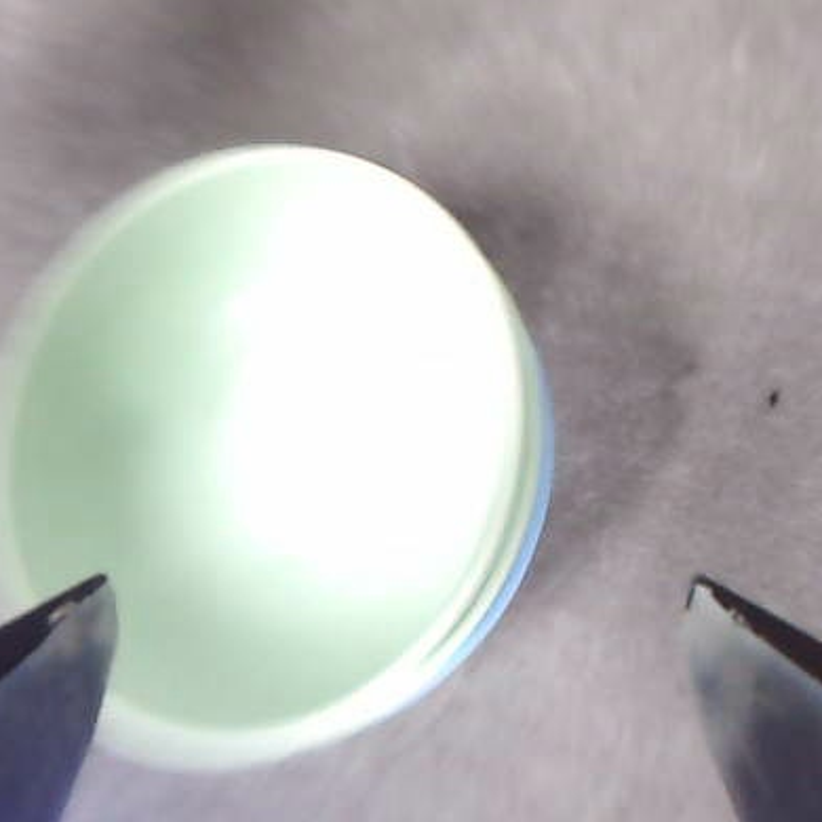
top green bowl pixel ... <270, 441>
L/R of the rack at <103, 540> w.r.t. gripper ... no rack visible
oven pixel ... no oven in this image
